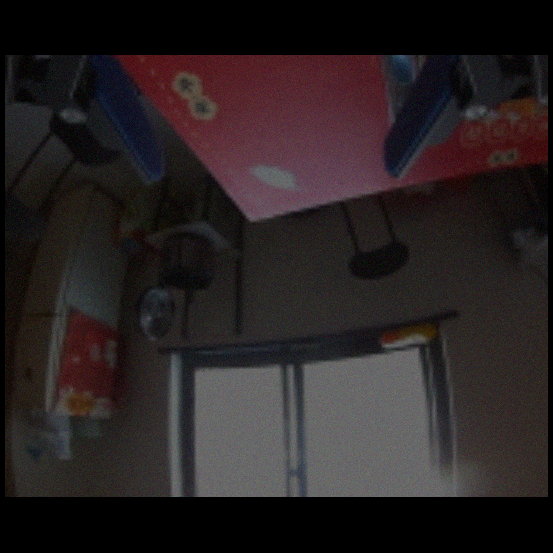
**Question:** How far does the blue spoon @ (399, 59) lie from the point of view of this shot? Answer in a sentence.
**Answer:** It's roughly 0.35 meters from the lens.

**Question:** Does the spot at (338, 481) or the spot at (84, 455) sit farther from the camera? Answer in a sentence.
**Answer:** I think the spot at (84, 455).

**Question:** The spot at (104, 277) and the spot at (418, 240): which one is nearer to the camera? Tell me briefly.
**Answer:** The spot at (418, 240).

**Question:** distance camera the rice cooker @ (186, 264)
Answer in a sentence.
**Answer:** The rice cooker @ (186, 264) sits about 1.32 meters away.

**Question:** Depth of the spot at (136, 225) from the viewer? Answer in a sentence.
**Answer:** It's about 1.62 meters away.

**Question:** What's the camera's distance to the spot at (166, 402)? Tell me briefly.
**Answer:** Depth: 1.53 meters.

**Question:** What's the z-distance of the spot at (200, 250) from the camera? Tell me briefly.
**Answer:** About 1.38 meters from the camera.

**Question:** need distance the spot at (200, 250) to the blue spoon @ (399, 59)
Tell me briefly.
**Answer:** roughly 1.19 meters

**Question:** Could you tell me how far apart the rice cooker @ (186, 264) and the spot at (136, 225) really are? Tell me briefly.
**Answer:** Roughly 0.57 meters.

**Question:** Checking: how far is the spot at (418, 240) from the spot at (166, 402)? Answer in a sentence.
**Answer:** The distance is about 1.58 meters.

